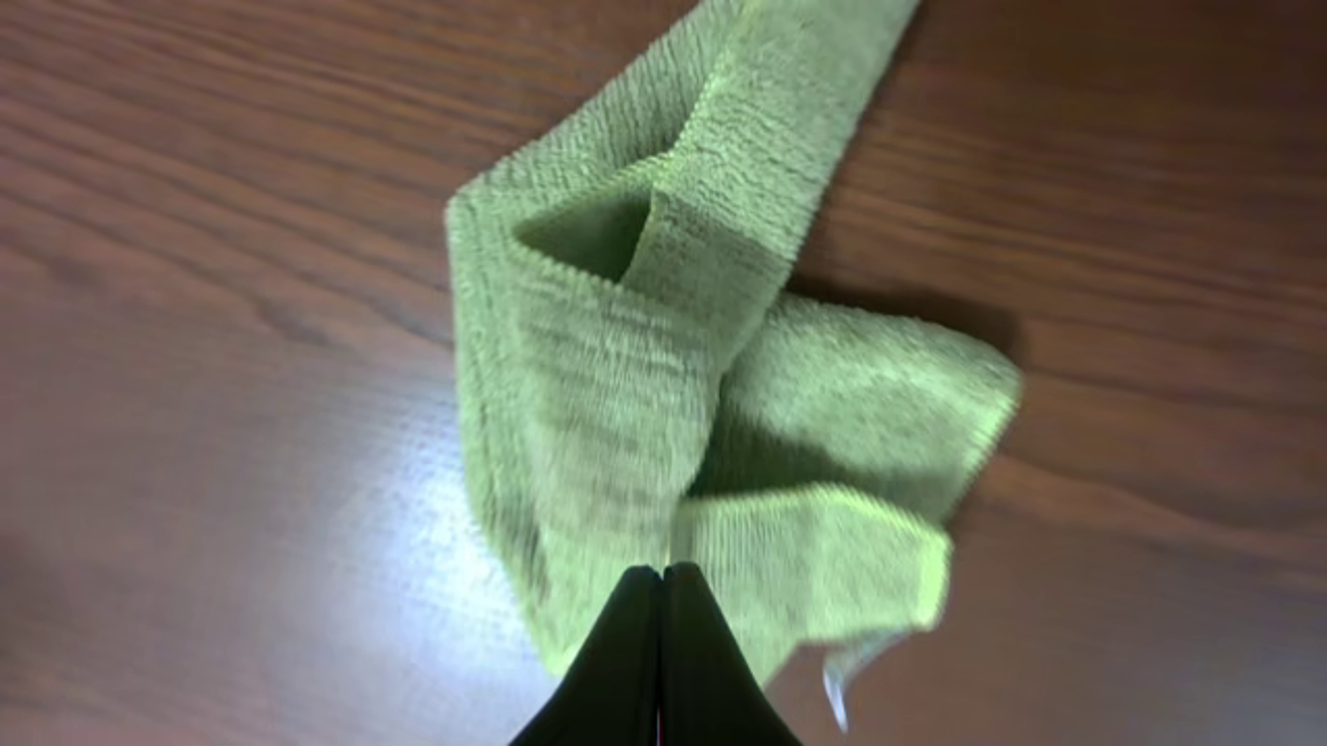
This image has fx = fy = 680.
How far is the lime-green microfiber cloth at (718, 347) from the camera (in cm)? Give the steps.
Real span: about 18.4 cm
Edge pixels: (639, 58), (800, 642)
Apparent span = sqrt((800 - 639)^2 + (642 - 58)^2) = 606 px
Distance from the camera = focal length * real span / apparent span = 680 * 18.4 / 606 = 20.6 cm
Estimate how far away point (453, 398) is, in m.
0.231
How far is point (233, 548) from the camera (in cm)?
25.4
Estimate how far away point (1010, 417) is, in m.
0.210
